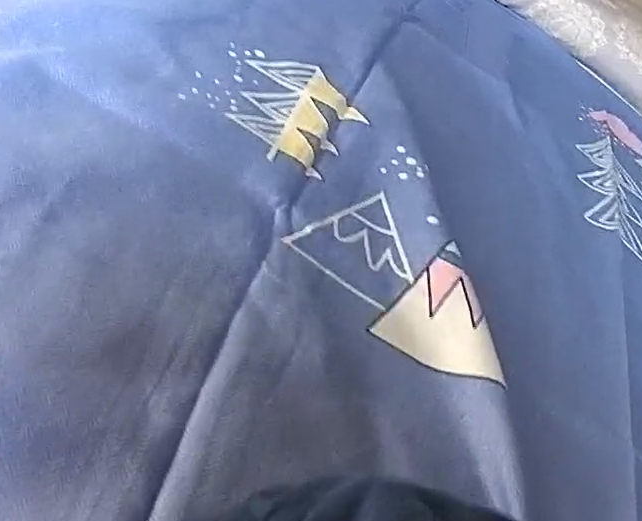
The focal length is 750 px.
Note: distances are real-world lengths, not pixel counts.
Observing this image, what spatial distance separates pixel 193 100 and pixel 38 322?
18.8cm

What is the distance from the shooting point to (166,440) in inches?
10.44

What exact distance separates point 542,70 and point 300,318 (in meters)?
0.562

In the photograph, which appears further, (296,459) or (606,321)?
(606,321)

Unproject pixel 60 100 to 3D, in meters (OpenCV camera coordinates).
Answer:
(-0.135, -0.085, 0.361)

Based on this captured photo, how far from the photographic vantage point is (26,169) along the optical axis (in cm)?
32.0

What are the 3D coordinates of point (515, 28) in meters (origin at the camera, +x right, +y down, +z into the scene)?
(0.216, -0.283, 0.840)

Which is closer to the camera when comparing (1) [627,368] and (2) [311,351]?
(2) [311,351]

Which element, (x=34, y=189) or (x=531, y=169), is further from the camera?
(x=531, y=169)

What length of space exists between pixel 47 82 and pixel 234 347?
178mm

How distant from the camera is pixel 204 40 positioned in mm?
468

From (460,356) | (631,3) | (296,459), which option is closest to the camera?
(296,459)

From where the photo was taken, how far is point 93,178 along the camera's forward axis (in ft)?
1.109

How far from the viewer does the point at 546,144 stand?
2.161ft

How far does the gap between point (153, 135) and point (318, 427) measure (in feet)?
0.581

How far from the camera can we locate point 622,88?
90.3cm

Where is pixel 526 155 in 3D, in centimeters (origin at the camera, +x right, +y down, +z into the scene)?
(17.0, -9.3, 61.6)

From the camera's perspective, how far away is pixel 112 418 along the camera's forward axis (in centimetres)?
26.0

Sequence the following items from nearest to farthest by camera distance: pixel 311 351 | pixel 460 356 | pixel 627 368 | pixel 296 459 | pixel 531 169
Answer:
1. pixel 296 459
2. pixel 311 351
3. pixel 460 356
4. pixel 627 368
5. pixel 531 169

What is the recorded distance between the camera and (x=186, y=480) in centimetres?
25.7

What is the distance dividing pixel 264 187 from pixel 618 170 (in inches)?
18.75

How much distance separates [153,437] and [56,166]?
5.57 inches

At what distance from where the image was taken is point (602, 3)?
0.907 metres
